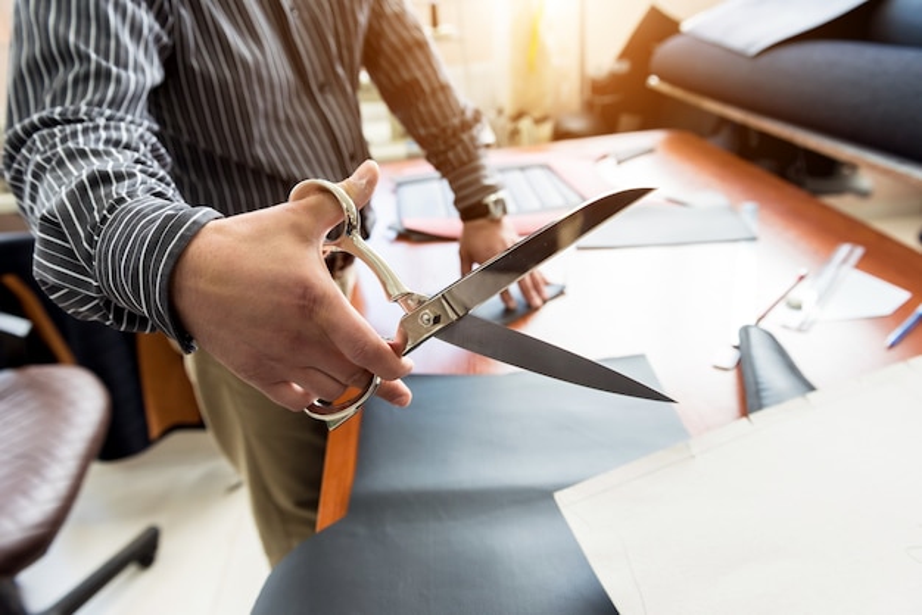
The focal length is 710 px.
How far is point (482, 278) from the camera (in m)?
0.41
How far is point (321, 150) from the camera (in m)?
0.65
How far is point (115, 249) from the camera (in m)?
0.39
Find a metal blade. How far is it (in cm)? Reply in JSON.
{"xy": [510, 268], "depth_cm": 42.0}
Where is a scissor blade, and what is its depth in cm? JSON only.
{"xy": [539, 358], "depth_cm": 43.5}
